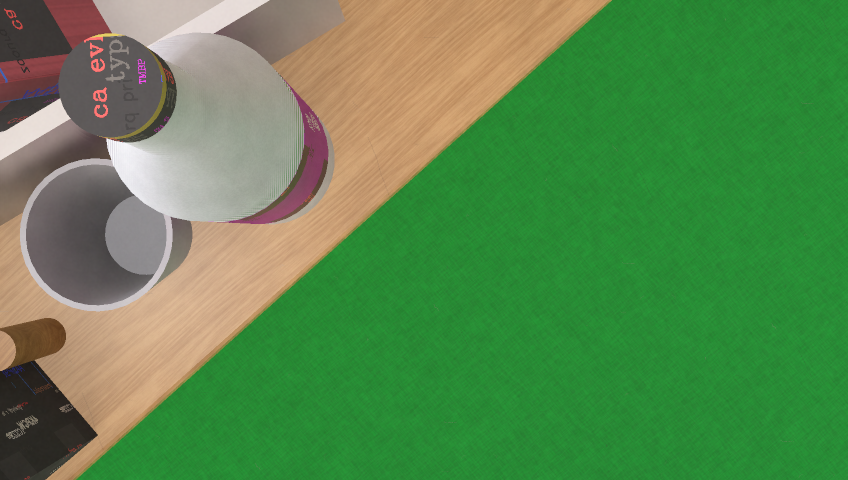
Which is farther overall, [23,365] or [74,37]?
[23,365]

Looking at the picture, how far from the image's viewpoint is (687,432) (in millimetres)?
1522

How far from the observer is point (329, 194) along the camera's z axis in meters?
0.591

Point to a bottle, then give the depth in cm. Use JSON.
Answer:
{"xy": [200, 127], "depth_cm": 34.3}

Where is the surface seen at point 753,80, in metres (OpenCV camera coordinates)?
(0.497, -0.241, 1.517)

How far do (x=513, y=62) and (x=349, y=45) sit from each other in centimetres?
9.7

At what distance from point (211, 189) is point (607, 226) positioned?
119.2 centimetres

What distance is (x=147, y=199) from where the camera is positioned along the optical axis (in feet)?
1.308

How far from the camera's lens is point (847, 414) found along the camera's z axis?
1521mm

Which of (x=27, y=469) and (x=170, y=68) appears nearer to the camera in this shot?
(x=170, y=68)

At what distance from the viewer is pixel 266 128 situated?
0.386 m

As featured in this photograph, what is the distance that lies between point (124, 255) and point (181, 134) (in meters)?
0.278

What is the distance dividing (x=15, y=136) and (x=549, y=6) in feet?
0.997

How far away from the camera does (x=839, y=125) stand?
1.518 m

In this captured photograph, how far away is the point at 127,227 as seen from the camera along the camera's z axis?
0.587 meters

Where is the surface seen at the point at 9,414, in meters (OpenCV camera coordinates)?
(-0.213, 0.090, 0.517)

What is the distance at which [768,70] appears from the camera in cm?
151.7

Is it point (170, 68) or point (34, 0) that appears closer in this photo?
point (170, 68)
